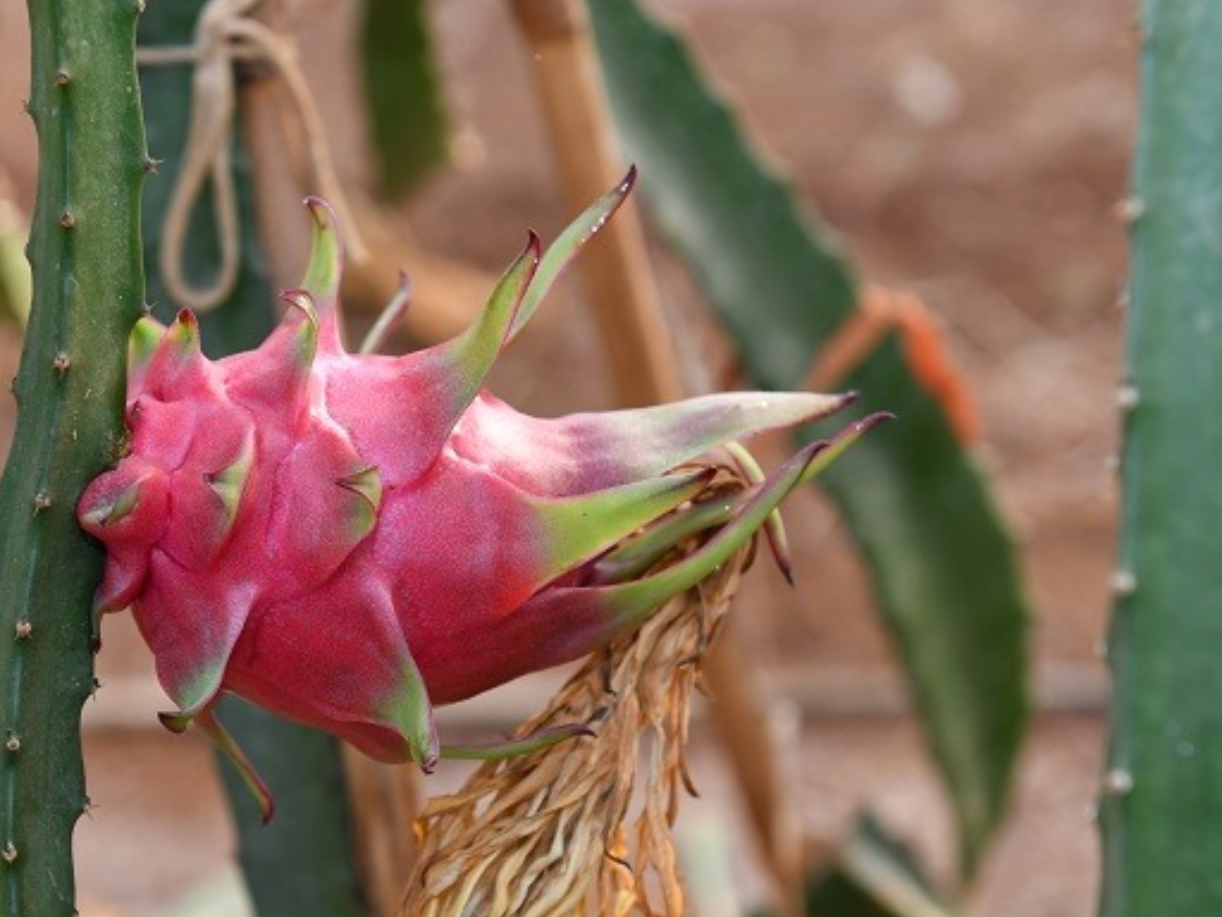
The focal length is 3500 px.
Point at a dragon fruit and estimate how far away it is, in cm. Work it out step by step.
Pixel: (402, 509)
Opposite edges: (101, 538), (867, 423)
Size in pixels = √((867 - 101)² + (538 - 423)²) = 775 px
Actual size ≈ 13.3 cm
Distance = focal length × actual size / size in pixels = 3500 × 13.3 / 775 = 60.1 cm
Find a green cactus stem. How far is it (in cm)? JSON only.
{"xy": [786, 342], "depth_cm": 97.3}
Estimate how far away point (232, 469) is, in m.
0.595
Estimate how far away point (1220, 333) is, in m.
0.714
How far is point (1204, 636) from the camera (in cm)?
71.2
